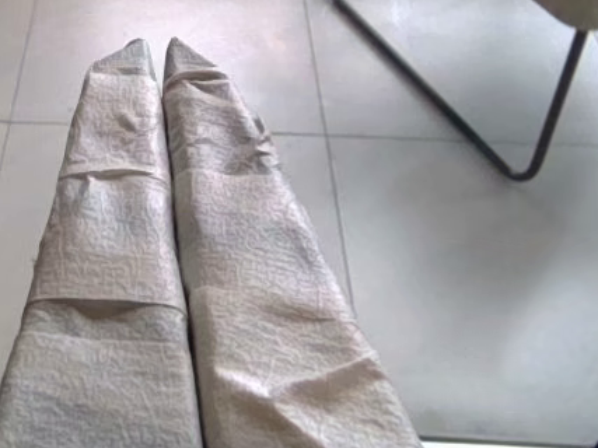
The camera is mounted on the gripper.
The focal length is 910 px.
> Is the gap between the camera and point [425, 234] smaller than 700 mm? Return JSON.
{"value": false}
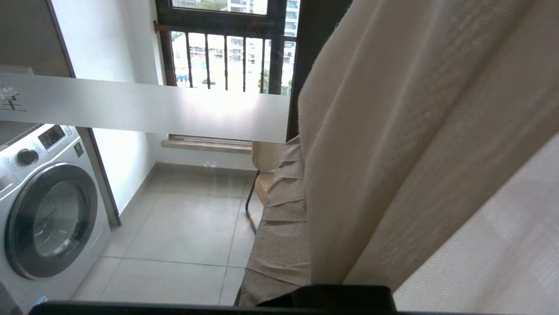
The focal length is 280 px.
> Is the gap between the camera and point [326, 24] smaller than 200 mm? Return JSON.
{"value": false}
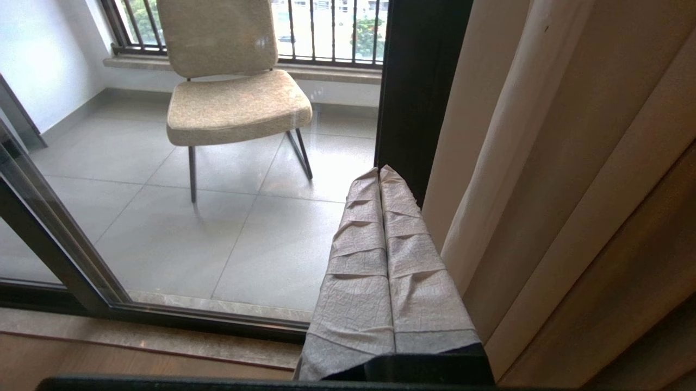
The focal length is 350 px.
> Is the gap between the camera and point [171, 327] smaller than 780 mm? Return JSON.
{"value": false}
